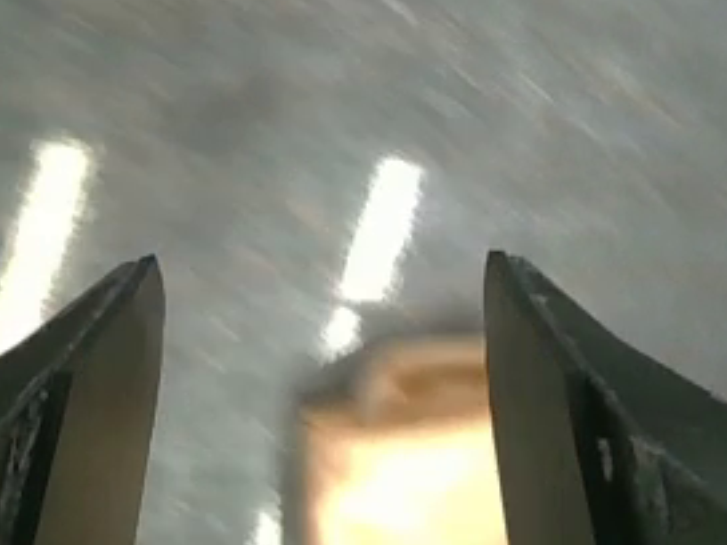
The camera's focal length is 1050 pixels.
### What's the depth to the point at <156, 335> (mm)? Number only.
141

### What's the depth to the point at <196, 391> (mm)? Number only.
306

### What's the depth to the point at <546, 76> (mm)? Number only.
341

### What's the depth to the point at <57, 324> (mm)? Number only.
119

### What's the depth to the point at <348, 161> (mm)? Number only.
310

### What's the depth to the point at <407, 495> (mm)? Number only.
329

### Range to the point at <690, 150> (mm)? Number only.
389

### How far off is the point at <196, 391> from the point at <57, 324> (mm)? Number only.
190

